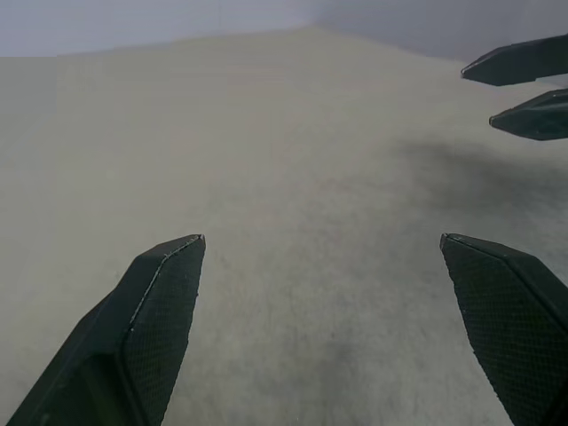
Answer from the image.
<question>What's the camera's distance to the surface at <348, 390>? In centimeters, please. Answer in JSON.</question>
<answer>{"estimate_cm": 14}</answer>
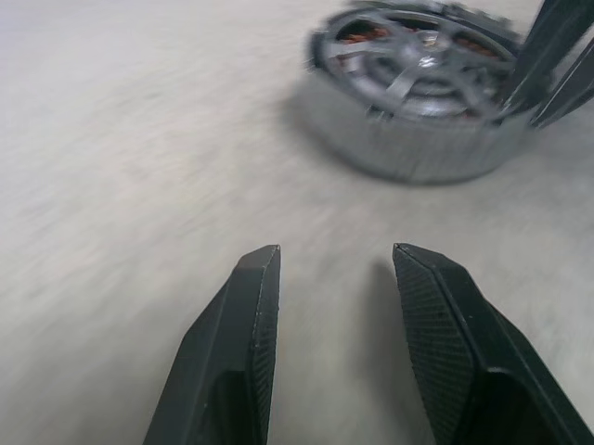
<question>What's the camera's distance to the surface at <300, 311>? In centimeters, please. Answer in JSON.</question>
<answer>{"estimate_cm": 10}</answer>
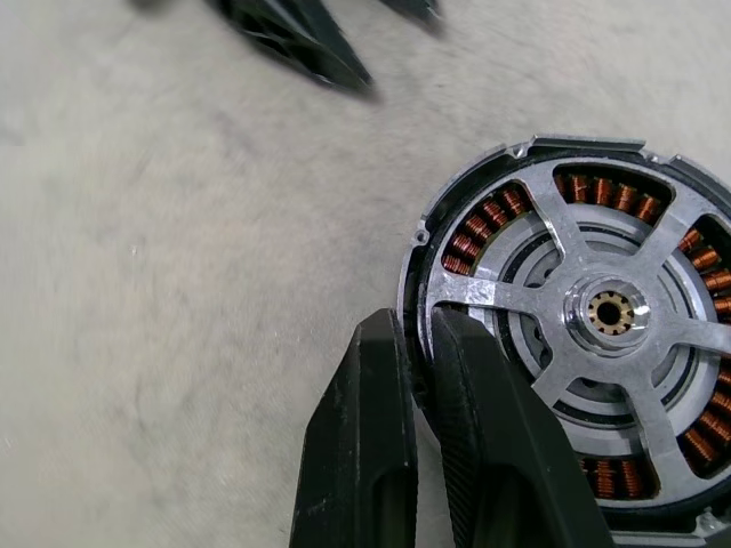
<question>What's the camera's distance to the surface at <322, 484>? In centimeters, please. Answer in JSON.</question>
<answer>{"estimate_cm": 6}</answer>
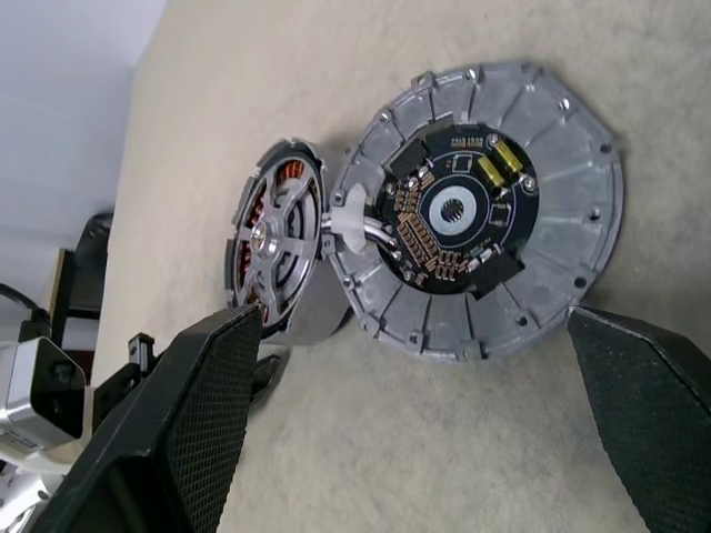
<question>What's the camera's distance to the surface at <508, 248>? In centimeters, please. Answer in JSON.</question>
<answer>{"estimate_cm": 12}</answer>
